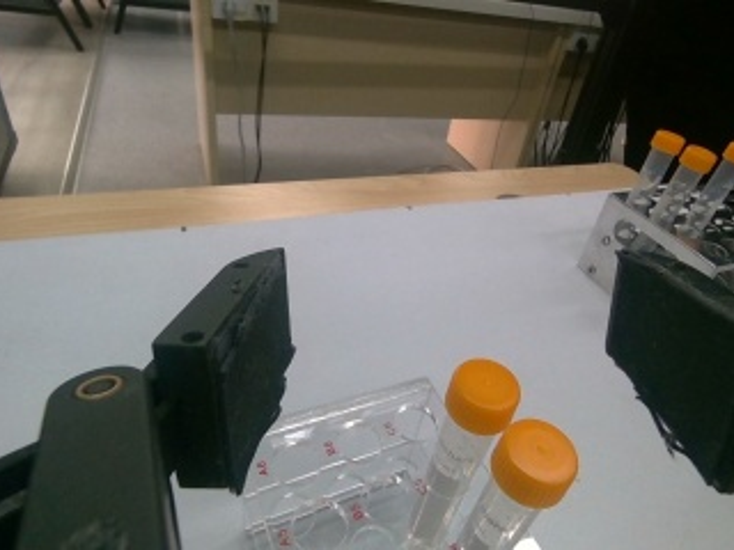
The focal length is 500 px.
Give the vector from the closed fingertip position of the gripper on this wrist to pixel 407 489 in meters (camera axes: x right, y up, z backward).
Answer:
(-0.003, -0.072, -0.061)

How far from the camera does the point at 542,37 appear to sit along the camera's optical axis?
1.627 m

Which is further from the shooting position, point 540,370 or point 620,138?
point 620,138

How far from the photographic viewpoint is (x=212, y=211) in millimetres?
463

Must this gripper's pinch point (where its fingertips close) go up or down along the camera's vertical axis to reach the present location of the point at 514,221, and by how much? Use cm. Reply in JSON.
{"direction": "up", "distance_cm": 5.4}

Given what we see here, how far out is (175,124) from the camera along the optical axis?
7.494 ft

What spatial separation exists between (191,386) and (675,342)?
0.076 metres

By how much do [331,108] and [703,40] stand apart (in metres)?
1.043

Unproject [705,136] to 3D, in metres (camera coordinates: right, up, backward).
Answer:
(0.863, 0.354, -1.209)

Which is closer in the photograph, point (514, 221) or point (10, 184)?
point (514, 221)

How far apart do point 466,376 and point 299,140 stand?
2280 mm

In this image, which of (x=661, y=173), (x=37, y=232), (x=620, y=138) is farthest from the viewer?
(x=620, y=138)

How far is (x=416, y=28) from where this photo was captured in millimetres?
1520

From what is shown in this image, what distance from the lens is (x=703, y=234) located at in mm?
346

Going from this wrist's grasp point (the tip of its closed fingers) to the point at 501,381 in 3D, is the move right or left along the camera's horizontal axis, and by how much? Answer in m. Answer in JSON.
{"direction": "right", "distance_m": 0.023}

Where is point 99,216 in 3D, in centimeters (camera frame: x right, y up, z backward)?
(-22.6, 5.0, -43.5)

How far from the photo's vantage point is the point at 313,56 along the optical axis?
1489 mm

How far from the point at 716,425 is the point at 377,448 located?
0.128 metres

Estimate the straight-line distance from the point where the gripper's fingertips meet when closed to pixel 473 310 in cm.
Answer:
26.0

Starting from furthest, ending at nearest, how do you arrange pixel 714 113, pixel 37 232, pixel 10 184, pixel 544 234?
pixel 10 184, pixel 714 113, pixel 544 234, pixel 37 232

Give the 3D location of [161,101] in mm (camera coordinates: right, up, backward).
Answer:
(-995, 843, -2480)

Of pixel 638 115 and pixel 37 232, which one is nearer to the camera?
pixel 37 232

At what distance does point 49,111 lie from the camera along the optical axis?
7.236ft

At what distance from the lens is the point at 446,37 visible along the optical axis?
155.8 centimetres

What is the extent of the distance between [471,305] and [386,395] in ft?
0.604

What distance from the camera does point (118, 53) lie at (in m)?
2.995

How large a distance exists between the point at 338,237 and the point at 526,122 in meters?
1.606
